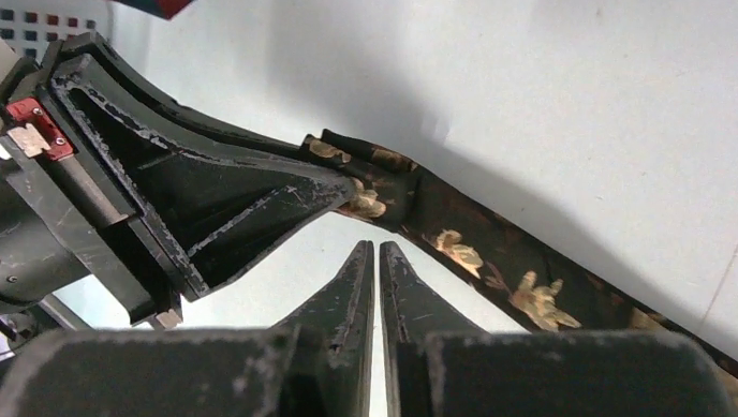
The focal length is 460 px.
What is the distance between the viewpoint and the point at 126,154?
157 millimetres

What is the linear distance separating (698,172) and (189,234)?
0.649ft

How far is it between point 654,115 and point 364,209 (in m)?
0.12

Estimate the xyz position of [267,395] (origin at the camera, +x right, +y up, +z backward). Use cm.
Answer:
(-0.7, -1.3, -3.2)

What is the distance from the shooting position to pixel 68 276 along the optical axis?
0.555ft

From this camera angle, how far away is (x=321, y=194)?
205 millimetres

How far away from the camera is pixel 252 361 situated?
33mm

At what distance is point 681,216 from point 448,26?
0.414 feet

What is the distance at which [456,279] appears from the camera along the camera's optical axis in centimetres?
23.1

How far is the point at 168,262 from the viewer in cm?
17.5

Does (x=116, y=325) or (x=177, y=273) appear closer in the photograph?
(x=177, y=273)

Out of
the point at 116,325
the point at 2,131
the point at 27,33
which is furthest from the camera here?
the point at 116,325

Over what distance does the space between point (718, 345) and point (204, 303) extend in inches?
11.71

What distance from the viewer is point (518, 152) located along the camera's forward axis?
204mm

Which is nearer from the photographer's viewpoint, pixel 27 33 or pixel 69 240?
pixel 69 240

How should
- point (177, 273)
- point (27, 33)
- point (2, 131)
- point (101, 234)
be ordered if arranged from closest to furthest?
point (2, 131), point (101, 234), point (177, 273), point (27, 33)

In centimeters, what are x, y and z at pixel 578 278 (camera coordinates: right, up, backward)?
(8.9, -2.9, -19.3)

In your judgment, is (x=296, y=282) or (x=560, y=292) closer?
(x=560, y=292)

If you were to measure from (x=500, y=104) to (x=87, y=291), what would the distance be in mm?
388

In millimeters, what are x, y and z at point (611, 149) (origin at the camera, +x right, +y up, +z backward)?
(99, 24, -185)

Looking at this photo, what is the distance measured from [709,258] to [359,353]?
16.9 cm

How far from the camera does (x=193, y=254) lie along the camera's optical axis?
182 mm

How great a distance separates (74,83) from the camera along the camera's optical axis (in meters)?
0.14
